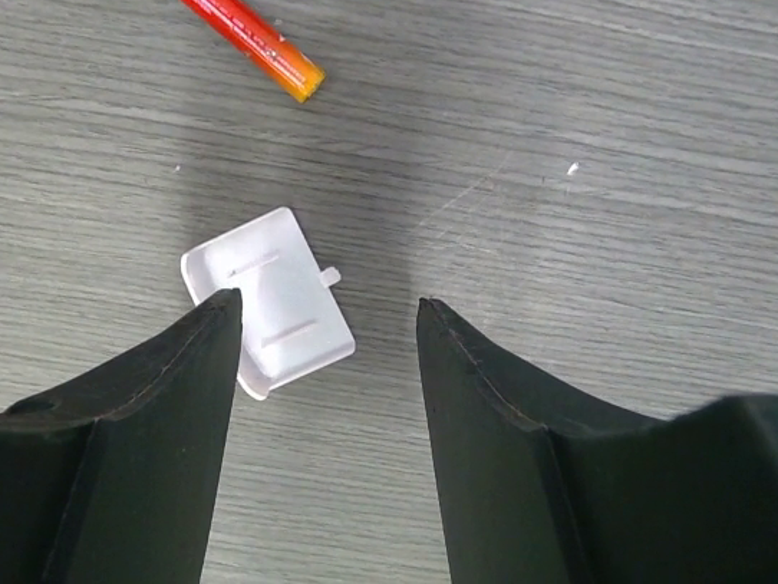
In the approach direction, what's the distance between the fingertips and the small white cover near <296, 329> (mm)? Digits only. 5
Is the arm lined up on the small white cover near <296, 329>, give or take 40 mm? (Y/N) Y
